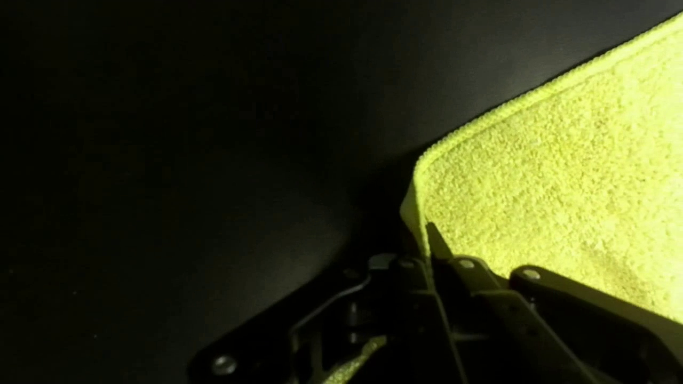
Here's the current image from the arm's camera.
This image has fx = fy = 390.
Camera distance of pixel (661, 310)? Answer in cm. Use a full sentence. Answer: The z-distance from the camera to pixel (661, 310) is 19.1 cm.
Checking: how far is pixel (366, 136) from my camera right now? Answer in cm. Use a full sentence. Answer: The camera sees pixel (366, 136) at a depth of 17.1 cm.
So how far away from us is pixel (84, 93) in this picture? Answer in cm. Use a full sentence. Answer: The z-distance from the camera to pixel (84, 93) is 15.7 cm.
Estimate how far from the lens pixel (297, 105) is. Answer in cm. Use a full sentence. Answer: The camera is separated from pixel (297, 105) by 16.5 cm.
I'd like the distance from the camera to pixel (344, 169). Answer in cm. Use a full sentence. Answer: The estimated depth of pixel (344, 169) from the camera is 17.3 cm.
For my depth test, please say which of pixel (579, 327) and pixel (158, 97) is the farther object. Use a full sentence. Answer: Of pixel (579, 327) and pixel (158, 97), the one with the larger depth is pixel (158, 97).
